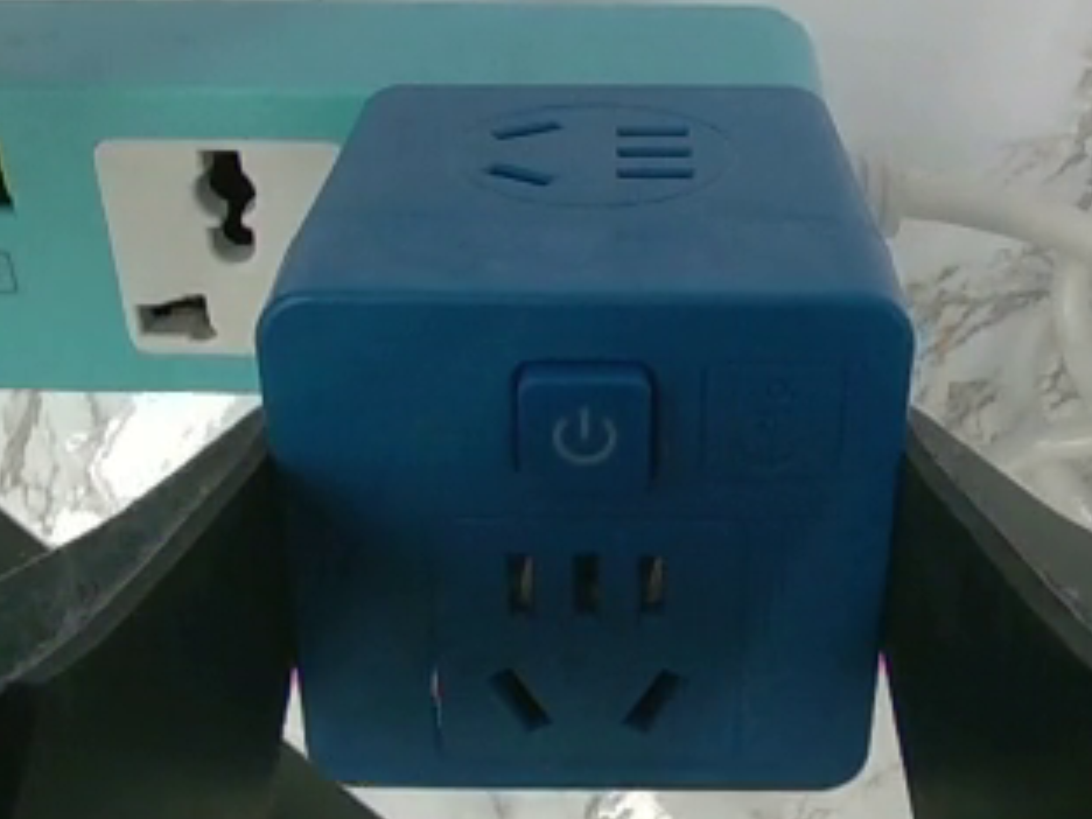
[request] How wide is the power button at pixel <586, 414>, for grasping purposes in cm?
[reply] 1.2 centimeters
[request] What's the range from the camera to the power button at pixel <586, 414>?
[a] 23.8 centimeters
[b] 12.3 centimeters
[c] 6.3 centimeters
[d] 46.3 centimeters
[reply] [b]
